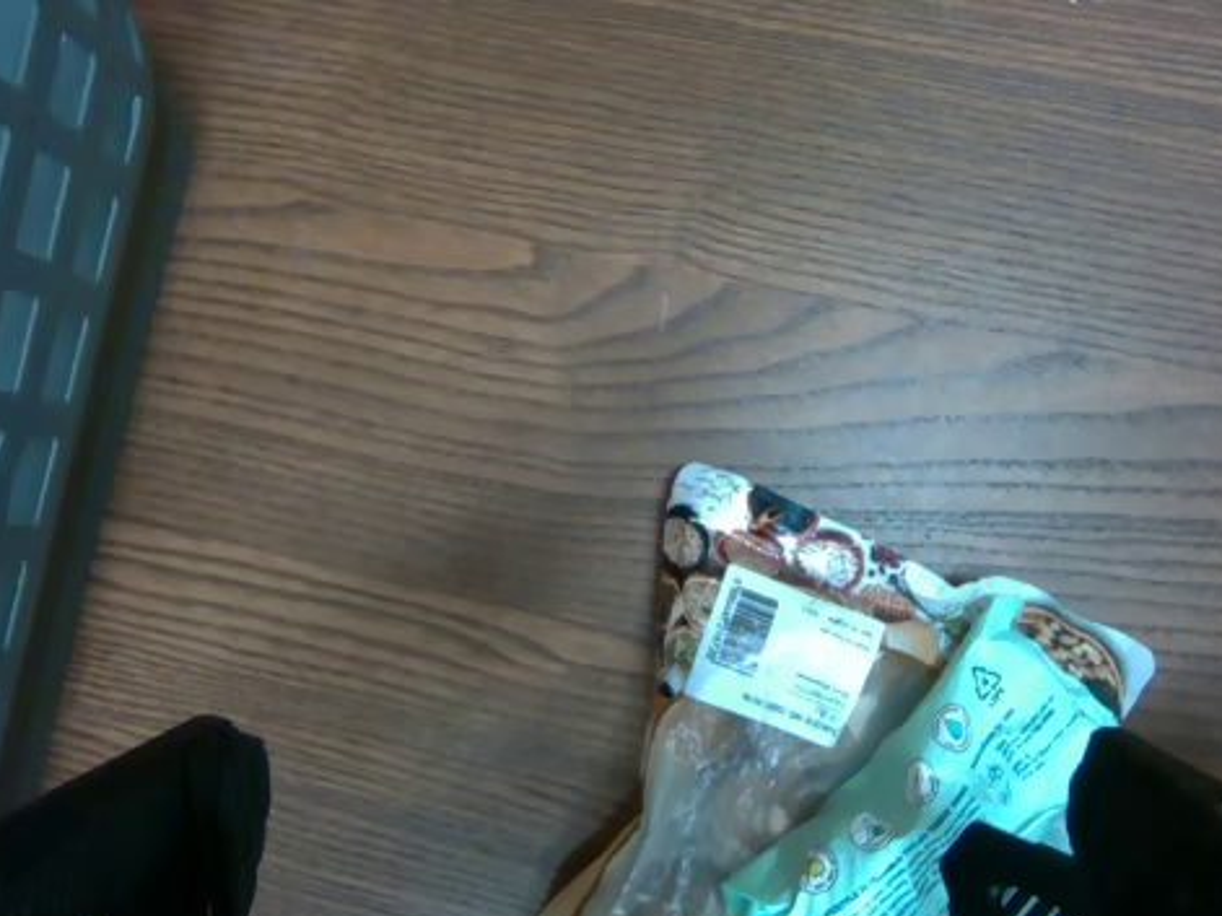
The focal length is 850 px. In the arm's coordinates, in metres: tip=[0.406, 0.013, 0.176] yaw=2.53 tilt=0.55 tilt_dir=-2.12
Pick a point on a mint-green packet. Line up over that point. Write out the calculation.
Mint-green packet: pixel (974, 764)
Spot straight below the gripper: (674, 634)
Error right in the image ≈ 0.081 m
Error up in the image ≈ -0.034 m
Image right, in the arm's axes = (cos(yaw), sin(yaw)) = (cos(2.53), sin(2.53)) = (-0.819, 0.574)
Image up, in the arm's axes = (-sin(yaw), cos(yaw)) = (-0.574, -0.819)
Move = error right × image right + error up × image up = 0.081 × (-0.819, 0.574) + (-0.034) × (-0.574, -0.819) = (-0.047, 0.074) m
Target = tip + move = (0.406, 0.013) + (-0.047, 0.074) = (0.359, 0.087) m
Length of the move = √((-0.047)² + 0.074²) = 0.088 m
Already lined up (within 0.02 m)? 0.088 ≥ 0.02, so no
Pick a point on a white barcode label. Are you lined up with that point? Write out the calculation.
White barcode label: pixel (790, 647)
Spot straight below the gripper: (674, 634)
Error right in the image ≈ 0.033 m
Error up in the image ≈ -0.004 m
Image right, in the arm's axes = (cos(yaw), sin(yaw)) = (cos(2.53), sin(2.53)) = (-0.819, 0.574)
Image up, in the arm's axes = (-sin(yaw), cos(yaw)) = (-0.574, -0.819)
Move = error right × image right + error up × image up = 0.033 × (-0.819, 0.574) + (-0.004) × (-0.574, -0.819) = (-0.025, 0.022) m
Target = tip + move = (0.406, 0.013) + (-0.025, 0.022) = (0.381, 0.035) m
Length of the move = √((-0.025)² + 0.022²) = 0.033 m
Lined up (within 0.02 m)? 0.033 ≥ 0.02, so no
